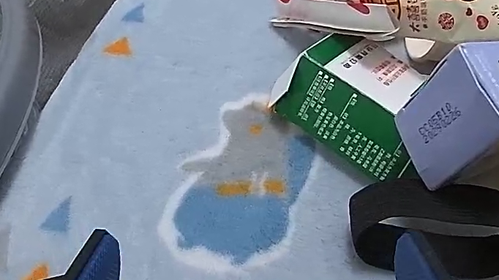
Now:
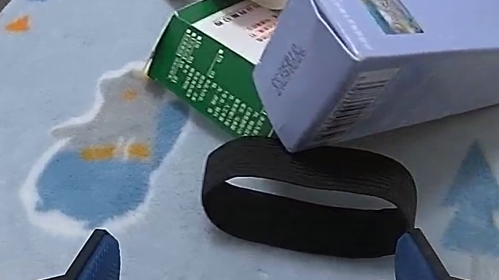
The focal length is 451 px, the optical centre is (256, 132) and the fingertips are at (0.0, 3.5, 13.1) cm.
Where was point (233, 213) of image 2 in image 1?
[387, 249]
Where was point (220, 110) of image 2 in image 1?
[352, 149]
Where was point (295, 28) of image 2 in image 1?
[450, 91]
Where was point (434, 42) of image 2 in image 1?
out of view
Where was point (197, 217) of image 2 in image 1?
[338, 250]
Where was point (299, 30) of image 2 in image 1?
[456, 93]
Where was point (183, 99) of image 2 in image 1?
[311, 135]
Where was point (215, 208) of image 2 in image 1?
[369, 245]
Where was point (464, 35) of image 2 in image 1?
out of view
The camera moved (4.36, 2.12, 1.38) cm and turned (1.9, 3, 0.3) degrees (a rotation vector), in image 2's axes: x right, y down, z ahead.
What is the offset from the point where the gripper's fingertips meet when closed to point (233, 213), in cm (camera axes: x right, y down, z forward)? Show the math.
Same point in image 1: (387, 249)
Lens distortion: small
Without the rotation = (387, 249) rotated by (-1.9, -3, -0.3) degrees = (363, 263)
Disparity in x = 363 - 233 = 130 px
Pixels from centre = 363 - 256 = 107 px
Depth = (focal length * move right - pixels from centre * move ahead) / disparity = (451 * 4.36 - 107 * 1.38) / 130 = (1966.36 - 147.66) / 130 = 1818.7 / 130 = 14.0 cm
Right of the camera = (x - centre x) * depth / focal length = (233 - 256) * 14.0 / 451 = -0.7 cm
Down from the camera = (y - centre y) * depth / focal length = (213 - 132) * 14.0 / 451 = 2.5 cm
Offset = (right, down, depth) - fingertips = (-0.7, 2.5, 14.0) - (0.0, 3.5, 13.1) = (-0.7, -1.0, 0.9) cm
Would the fingertips close on that exact spot? maybe
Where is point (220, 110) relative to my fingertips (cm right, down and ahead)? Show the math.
Same point in image 1: (352, 149)
Lens distortion: small
Without the rotation = (352, 149) rotated by (-1.9, -3, -0.3) degrees = (328, 163)
Disparity in x = 328 - 220 = 108 px
Pixels from centre = 328 - 256 = 72 px
Depth = (focal length * move right - pixels from centre * move ahead) / disparity = (451 * 4.36 - 72 * 1.38) / 108 = (1966.36 - 99.36) / 108 = 1867 / 108 = 17.3 cm
Right of the camera = (x - centre x) * depth / focal length = (220 - 256) * 17.3 / 451 = -1.4 cm
Down from the camera = (y - centre y) * depth / focal length = (110 - 132) * 17.3 / 451 = -0.8 cm
Offset = (right, down, depth) - fingertips = (-1.4, -0.8, 17.3) - (0.0, 3.5, 13.1) = (-1.4, -4.3, 4.2) cm
Would the fingertips close on that exact spot? no
